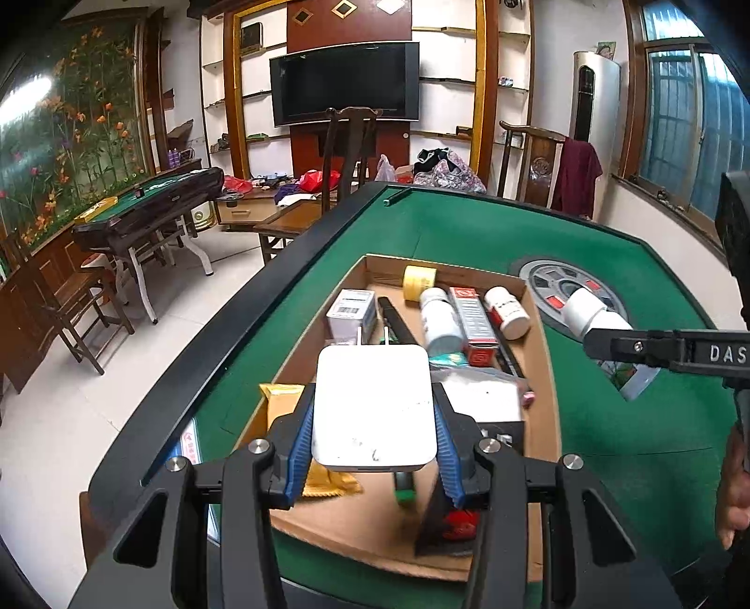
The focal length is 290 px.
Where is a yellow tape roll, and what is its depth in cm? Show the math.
Location: (418, 281)
Edges: (415, 301), (420, 266)
Size in the image = √((420 - 415)² + (301 - 266)²) = 35 px
Physical size ≈ 3.8 cm
Depth = focal length × physical size / size in the image = 290 × 3.8 / 35 = 31.5 cm
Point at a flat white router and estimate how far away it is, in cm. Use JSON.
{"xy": [374, 405], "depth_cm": 9.9}
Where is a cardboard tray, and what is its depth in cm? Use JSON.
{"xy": [546, 375], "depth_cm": 20.3}
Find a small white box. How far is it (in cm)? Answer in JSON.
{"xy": [352, 314], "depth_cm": 25.4}
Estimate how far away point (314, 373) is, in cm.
24.6
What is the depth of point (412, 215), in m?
0.554
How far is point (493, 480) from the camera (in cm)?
6.1
